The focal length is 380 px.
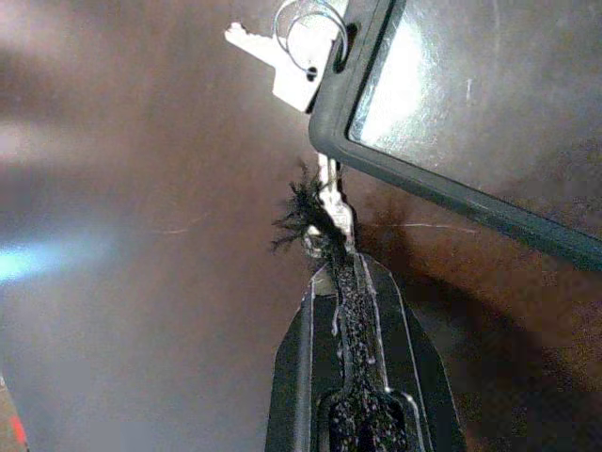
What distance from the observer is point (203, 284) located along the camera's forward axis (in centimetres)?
18.3

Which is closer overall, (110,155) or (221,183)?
(221,183)

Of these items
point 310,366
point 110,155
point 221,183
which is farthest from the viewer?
point 110,155

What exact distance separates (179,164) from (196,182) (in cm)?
1.6

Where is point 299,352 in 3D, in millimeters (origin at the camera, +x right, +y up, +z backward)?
(-1, -25, -74)

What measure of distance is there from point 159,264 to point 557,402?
0.181 metres

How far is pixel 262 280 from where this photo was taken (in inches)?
6.02

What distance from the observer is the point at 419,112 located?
0.096m

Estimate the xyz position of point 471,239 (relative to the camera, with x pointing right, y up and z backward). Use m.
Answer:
(0.042, -0.004, -0.097)

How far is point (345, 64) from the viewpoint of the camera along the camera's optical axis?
10.5cm

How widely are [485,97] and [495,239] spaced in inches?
1.32

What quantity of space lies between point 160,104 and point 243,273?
0.096 meters

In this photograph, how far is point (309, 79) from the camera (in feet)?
0.377

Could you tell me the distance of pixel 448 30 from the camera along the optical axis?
8.9 centimetres

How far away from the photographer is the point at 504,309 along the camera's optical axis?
0.313 ft

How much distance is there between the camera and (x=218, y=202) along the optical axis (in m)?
0.167

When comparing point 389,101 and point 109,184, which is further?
point 109,184

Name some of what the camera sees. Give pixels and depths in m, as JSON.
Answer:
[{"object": "black card holder", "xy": [451, 113], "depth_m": 0.091}]
